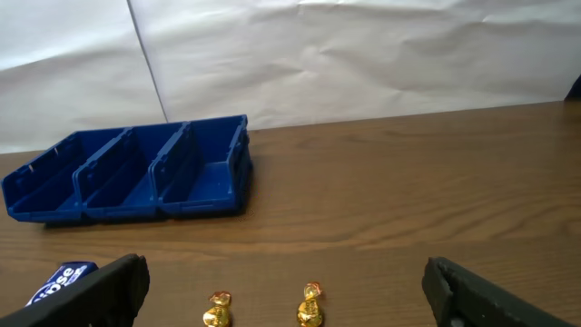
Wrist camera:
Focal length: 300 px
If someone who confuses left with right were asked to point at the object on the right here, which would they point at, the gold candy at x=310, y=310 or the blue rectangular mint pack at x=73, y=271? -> The blue rectangular mint pack.
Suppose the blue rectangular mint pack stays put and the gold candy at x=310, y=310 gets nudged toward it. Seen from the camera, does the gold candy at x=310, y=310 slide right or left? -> Left.
